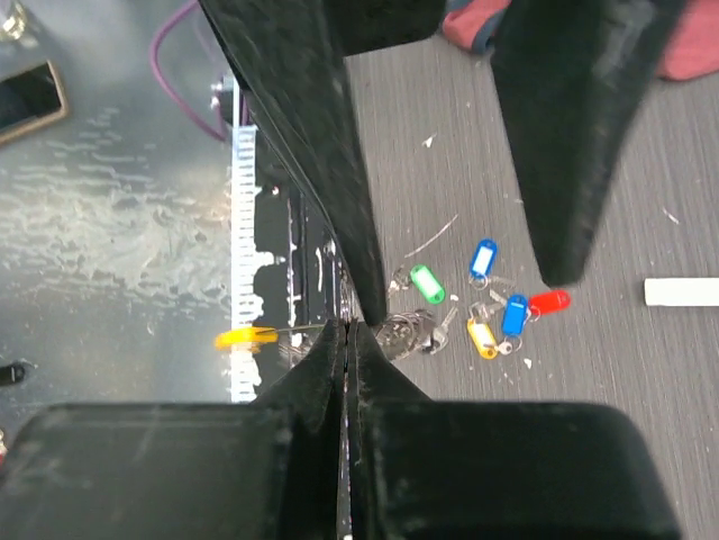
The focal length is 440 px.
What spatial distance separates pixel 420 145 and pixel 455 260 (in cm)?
14.5

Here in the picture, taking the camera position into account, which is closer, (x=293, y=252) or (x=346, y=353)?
(x=346, y=353)

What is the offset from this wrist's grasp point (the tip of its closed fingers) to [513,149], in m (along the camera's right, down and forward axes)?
(0.048, -0.054, -0.024)

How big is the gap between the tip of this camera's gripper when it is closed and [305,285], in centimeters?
35.9

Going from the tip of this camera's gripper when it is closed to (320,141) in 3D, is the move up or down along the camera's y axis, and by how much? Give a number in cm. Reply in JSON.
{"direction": "up", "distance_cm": 4.3}

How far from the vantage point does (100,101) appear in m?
0.551

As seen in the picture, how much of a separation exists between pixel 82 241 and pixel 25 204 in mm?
91

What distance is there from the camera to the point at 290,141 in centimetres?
8.3

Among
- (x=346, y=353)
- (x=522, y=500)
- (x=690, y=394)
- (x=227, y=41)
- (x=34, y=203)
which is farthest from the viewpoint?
(x=34, y=203)

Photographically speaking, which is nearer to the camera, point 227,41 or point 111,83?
point 227,41

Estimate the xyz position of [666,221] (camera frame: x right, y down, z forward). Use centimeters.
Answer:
(36.1, -6.2, 50.2)

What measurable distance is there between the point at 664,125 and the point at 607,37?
56.4 cm

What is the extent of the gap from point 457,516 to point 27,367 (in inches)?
24.03

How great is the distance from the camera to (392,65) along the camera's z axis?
0.547m

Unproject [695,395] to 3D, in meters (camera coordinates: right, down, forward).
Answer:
(0.369, 0.129, 0.469)

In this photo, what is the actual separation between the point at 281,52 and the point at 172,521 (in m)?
0.070

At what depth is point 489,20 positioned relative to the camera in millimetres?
514

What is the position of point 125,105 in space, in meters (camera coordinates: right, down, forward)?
(-0.286, -0.213, 0.549)

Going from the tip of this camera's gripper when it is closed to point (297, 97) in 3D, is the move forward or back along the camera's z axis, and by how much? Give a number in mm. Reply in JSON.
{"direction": "back", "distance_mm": 71}

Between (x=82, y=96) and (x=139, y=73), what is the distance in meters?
0.077

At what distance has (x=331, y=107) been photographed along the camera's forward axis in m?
0.080

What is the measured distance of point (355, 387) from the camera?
8.7 centimetres

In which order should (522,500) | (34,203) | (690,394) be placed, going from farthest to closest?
1. (34,203)
2. (690,394)
3. (522,500)

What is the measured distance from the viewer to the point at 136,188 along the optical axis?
0.530 metres

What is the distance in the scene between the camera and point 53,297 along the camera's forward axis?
1.677ft

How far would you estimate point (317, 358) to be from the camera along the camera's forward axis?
0.342ft

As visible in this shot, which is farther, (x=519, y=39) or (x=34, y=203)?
(x=34, y=203)
